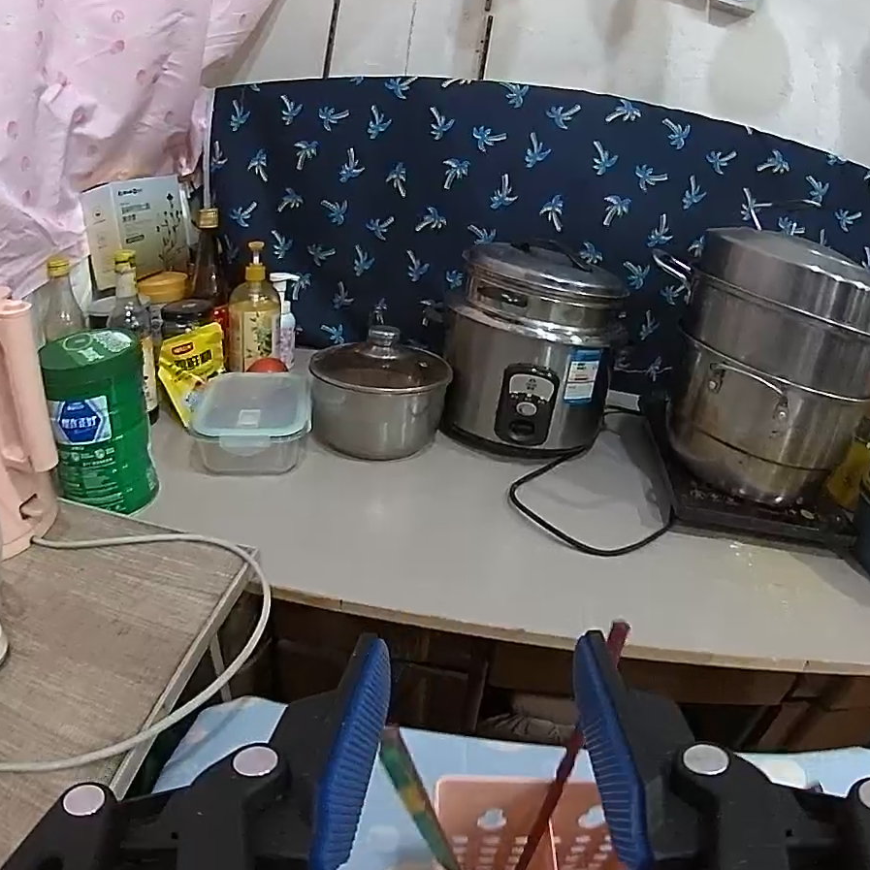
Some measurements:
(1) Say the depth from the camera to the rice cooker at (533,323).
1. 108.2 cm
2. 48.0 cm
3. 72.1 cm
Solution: 3. 72.1 cm
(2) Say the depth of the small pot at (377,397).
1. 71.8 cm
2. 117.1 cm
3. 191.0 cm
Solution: 1. 71.8 cm
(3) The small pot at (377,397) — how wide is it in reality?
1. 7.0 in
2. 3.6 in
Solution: 1. 7.0 in
